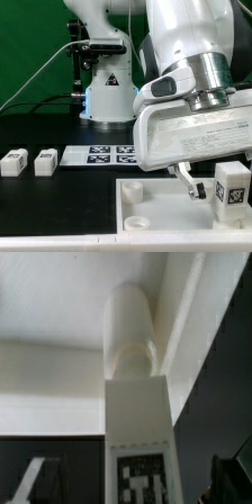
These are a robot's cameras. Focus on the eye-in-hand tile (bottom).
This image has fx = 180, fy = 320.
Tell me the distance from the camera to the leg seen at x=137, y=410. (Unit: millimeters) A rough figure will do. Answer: I'd say 84 millimetres.
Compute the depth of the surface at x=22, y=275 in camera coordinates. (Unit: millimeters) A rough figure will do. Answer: Depth: 103 millimetres.
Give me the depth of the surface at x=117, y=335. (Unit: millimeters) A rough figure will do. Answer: Close to 100 millimetres.
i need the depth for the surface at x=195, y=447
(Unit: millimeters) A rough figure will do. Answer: Roughly 232 millimetres from the viewpoint.
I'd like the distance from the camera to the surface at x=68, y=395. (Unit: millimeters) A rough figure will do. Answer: Close to 116 millimetres.
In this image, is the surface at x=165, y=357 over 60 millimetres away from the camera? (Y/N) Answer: Y.
